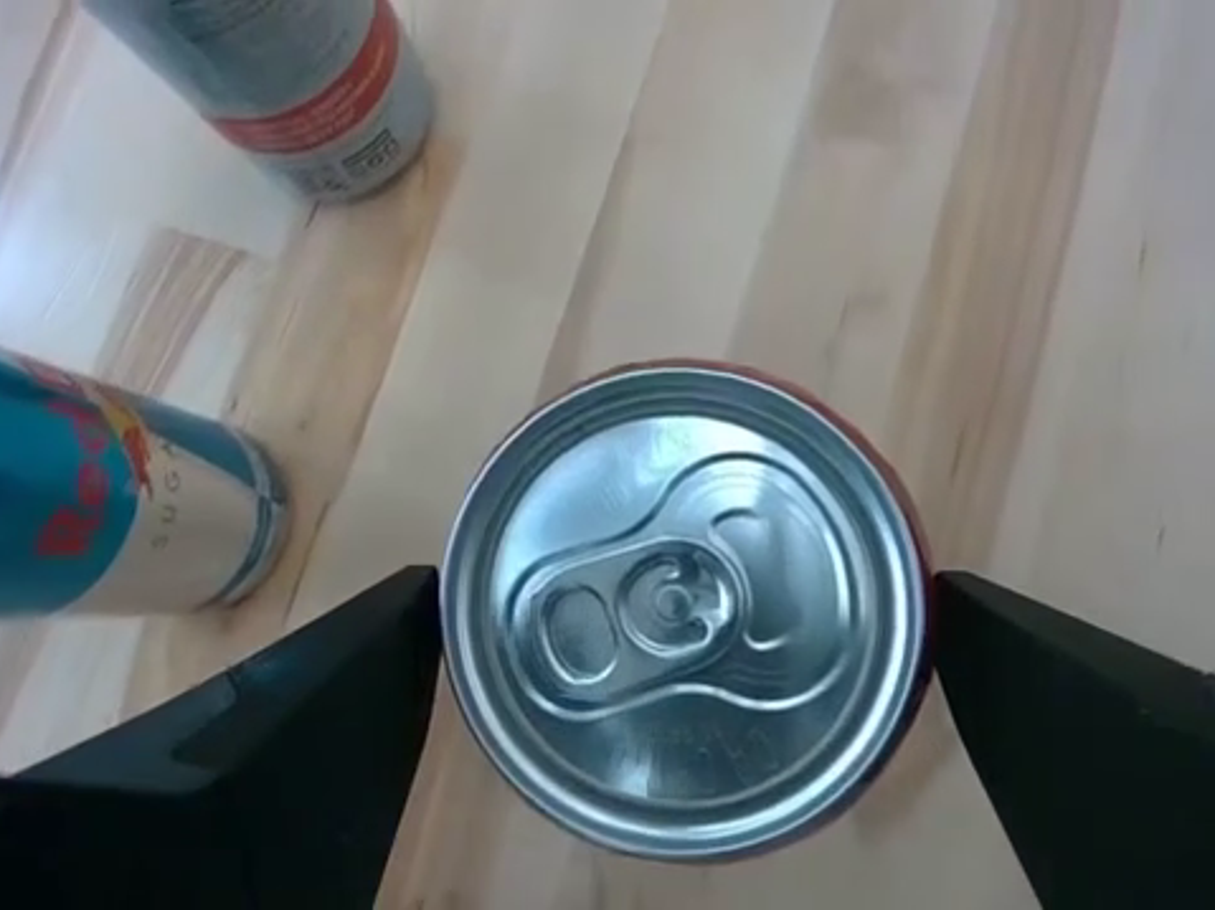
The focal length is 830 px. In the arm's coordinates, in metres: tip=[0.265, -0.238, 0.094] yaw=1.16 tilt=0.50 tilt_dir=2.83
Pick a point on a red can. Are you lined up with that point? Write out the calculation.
Red can: at (681, 602)
Where the gripper would land: (689, 604)
Error right in the picture ~ -0.001 m
Error up in the picture ~ 0.001 m
Picture right, in the arm's axes = (cos(yaw), sin(yaw)) = (cos(1.16), sin(1.16)) = (0.399, 0.917)
Picture up, in the arm's axes = (-sin(yaw), cos(yaw)) = (-0.917, 0.399)
Move = error right * picture right + error up * picture up = -0.001 * (0.399, 0.917) + 0.001 * (-0.917, 0.399) = (-0.001, -0.001) m
New position = tip + move = (0.265, -0.238) + (-0.001, -0.001) = (0.264, -0.239) m
Distance to move = sqrt((-0.001)**2 + (-0.001)**2) = 0.001 m
Lined up (within 0.02 m)? 0.001 < 0.02, so yes
